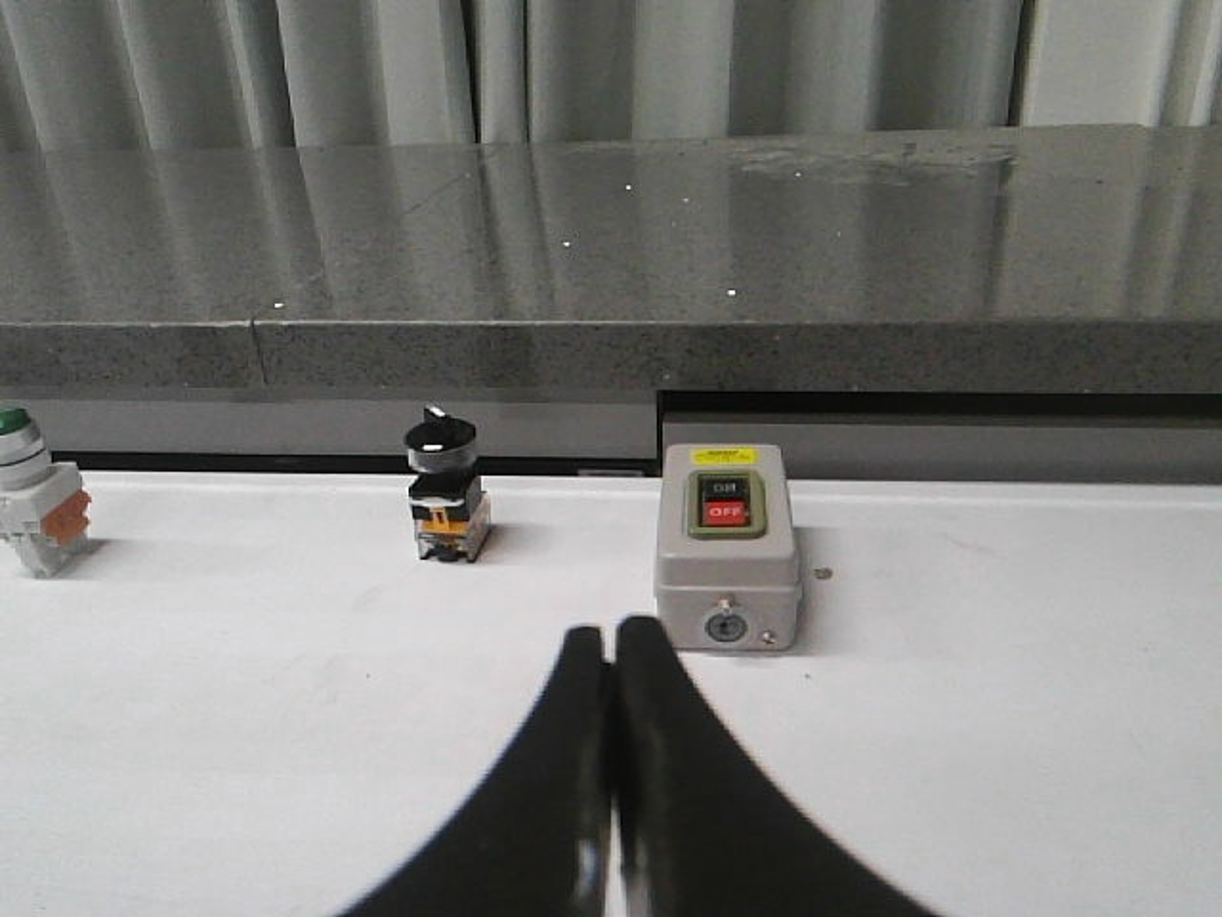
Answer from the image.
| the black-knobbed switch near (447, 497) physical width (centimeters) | 3.4 |
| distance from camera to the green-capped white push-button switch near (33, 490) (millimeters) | 452 |
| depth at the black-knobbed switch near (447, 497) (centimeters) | 45.1 |
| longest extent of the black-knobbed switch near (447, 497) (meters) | 0.077 |
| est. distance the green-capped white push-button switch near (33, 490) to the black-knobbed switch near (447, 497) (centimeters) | 19.7 |
